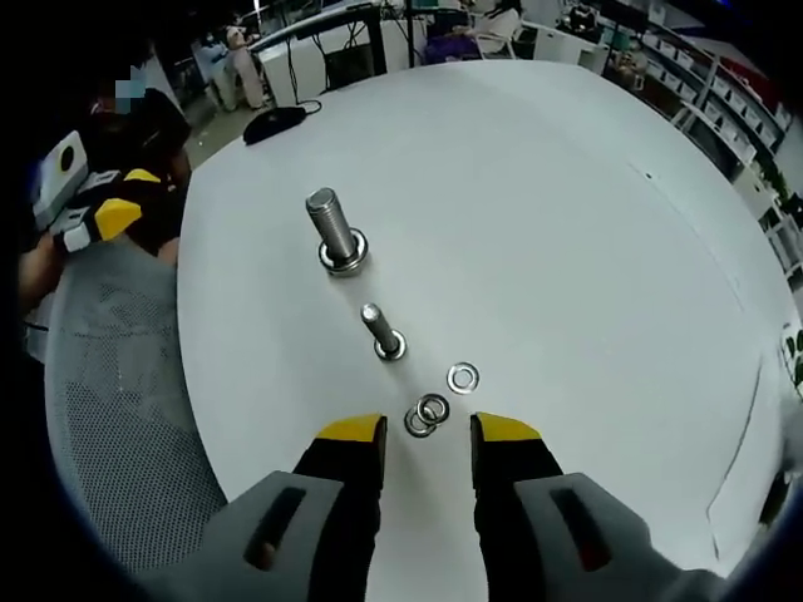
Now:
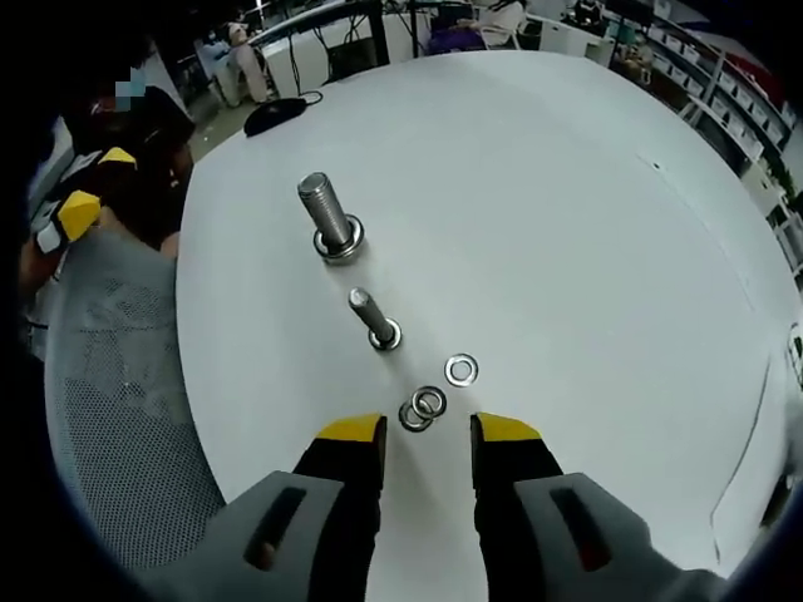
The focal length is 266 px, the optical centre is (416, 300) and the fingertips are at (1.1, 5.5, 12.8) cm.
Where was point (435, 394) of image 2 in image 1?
[439, 401]
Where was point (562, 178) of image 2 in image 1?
[557, 190]
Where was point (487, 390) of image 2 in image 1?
[488, 396]
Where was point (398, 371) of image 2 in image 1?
[402, 381]
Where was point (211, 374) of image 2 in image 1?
[214, 381]
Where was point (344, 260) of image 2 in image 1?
[348, 272]
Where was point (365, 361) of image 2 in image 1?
[370, 371]
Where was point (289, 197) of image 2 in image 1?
[291, 207]
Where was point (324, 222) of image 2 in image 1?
[330, 236]
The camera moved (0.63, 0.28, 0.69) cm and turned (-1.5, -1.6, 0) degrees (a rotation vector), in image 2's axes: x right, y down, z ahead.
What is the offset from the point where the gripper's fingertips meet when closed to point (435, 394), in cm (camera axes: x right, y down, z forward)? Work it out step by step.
Match in image 1: (439, 401)
Lens distortion: small
With the camera's turn undone = (439, 401) rotated by (1.5, 1.6, 0) degrees = (446, 393)
Shift in x = 446 - 435 = 11 px
Pixels from centre = 446 - 416 = 30 px
Depth = (focal length · move right - pixels from centre · move ahead) / shift = (266 · 0.63 - 30 · 0.69) / 11 = (167.58 - 20.7) / 11 = 146.88 / 11 = 13.4 cm
Right of the camera ≈ 1.0 cm
Down from the camera ≈ 5.0 cm
From the fingertips = (right, down, depth) - fingertips = (1.0, 5.0, 13.4) - (1.1, 5.5, 12.8) = (-0.1, -0.5, 0.6) cm
Would closing now pinch that exact spot? maybe
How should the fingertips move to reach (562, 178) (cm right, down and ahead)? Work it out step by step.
Match in image 1: (557, 190)
Lens distortion: too large to triangulate
Depth by eye ≈ 20.4 cm
Right of the camera ≈ 13.8 cm
Down from the camera ≈ -11.4 cm
From the fingertips = (right, down, depth) - fingertips = (13.8, -11.4, 20.4) - (1.1, 5.5, 12.8) = (12.7, -16.9, 7.6) cm
Would closing now pinch that exact spot? no
